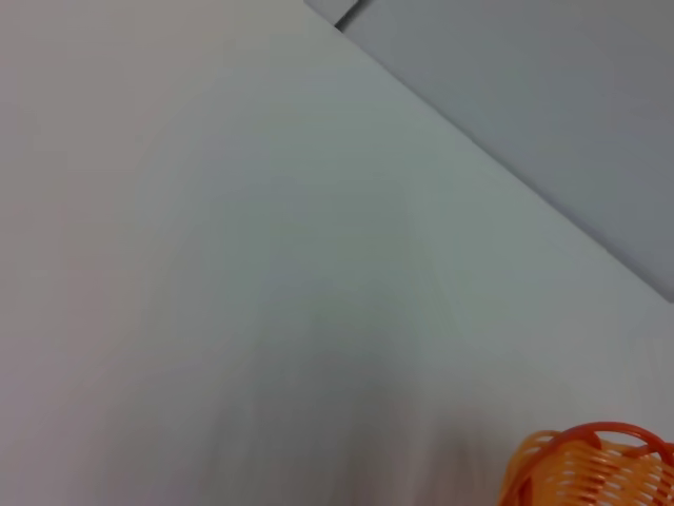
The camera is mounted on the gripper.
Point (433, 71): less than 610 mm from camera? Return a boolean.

True

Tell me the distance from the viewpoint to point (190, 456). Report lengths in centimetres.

17.6 cm.

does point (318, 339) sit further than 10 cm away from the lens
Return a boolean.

True

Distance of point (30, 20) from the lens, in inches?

8.0 in.

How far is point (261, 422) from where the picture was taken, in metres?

0.196 m.

